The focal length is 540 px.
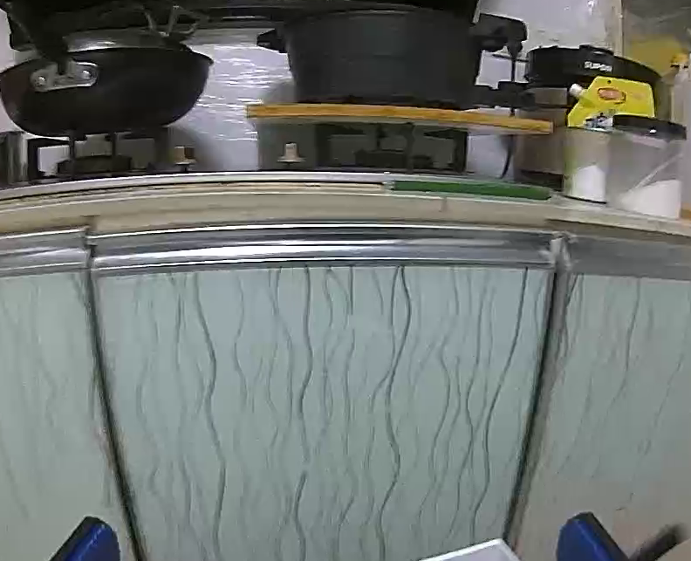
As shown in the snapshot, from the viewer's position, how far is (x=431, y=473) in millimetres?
554

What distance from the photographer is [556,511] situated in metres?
0.579

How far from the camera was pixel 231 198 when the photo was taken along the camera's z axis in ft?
1.527

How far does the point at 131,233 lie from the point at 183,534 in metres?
0.335

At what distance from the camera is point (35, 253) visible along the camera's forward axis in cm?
44.0

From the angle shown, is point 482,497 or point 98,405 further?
point 482,497

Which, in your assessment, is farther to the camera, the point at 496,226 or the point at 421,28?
the point at 421,28

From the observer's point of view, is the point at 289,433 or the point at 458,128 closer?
the point at 289,433

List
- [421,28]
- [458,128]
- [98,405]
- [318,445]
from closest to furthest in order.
[98,405] → [318,445] → [421,28] → [458,128]

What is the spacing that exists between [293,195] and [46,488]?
1.345 ft

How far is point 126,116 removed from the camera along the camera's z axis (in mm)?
667

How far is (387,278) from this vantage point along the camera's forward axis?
497 mm

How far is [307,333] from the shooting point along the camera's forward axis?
49.9 centimetres

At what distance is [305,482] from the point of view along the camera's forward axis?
53.6 centimetres

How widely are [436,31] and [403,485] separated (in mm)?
576

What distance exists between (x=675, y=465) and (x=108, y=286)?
725 millimetres

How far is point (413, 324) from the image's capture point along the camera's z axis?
1.678ft

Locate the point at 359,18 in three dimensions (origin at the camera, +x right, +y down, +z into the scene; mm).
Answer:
(20, -352, 657)

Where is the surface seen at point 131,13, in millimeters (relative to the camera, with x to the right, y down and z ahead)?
(-300, -400, 668)

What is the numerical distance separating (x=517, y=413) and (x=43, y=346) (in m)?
0.498

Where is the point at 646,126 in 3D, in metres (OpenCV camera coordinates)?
(0.359, -0.201, 0.561)

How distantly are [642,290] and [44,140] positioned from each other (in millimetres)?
829

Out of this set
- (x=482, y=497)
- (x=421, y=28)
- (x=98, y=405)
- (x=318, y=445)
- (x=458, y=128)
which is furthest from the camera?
(x=458, y=128)
